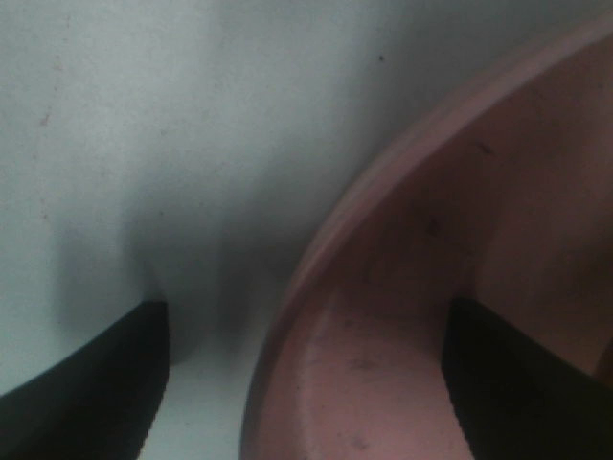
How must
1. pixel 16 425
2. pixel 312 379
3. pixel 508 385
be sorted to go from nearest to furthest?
pixel 16 425, pixel 508 385, pixel 312 379

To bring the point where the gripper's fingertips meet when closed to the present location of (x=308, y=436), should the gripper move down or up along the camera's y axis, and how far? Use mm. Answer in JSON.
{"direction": "down", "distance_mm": 26}

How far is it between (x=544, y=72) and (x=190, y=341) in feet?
0.309

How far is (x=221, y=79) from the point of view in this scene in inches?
3.66

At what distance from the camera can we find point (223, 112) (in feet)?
0.312

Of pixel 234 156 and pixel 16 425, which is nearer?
pixel 16 425

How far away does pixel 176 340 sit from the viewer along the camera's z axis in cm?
11.2

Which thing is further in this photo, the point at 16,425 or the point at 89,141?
the point at 89,141

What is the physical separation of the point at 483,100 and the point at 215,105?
0.052 meters

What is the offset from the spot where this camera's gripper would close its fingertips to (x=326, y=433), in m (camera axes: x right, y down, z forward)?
(0.005, 0.026, 0.003)

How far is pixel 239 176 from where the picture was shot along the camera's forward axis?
100mm

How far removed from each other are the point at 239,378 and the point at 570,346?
7.9cm

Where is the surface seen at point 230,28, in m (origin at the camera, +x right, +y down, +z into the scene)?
(-0.014, -0.034, 0.090)

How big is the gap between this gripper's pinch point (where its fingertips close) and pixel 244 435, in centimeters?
3.0

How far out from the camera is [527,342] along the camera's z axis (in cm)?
9.4

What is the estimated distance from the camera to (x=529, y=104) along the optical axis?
0.094m

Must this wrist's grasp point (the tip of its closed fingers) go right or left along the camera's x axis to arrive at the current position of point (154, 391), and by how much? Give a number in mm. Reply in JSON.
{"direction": "left", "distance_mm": 34}

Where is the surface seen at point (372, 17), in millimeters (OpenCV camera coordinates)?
(12, -37, 92)

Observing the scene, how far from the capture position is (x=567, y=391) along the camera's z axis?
77 mm

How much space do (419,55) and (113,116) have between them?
6.1 centimetres

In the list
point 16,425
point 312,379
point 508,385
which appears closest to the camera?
point 16,425

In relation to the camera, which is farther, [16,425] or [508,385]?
[508,385]

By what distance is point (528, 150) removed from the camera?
9.7 centimetres

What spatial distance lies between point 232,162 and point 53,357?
62mm

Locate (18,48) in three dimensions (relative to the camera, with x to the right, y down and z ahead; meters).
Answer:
(-0.053, -0.030, 0.088)

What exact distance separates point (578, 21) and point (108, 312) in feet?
0.374

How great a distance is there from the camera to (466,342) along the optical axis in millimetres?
107
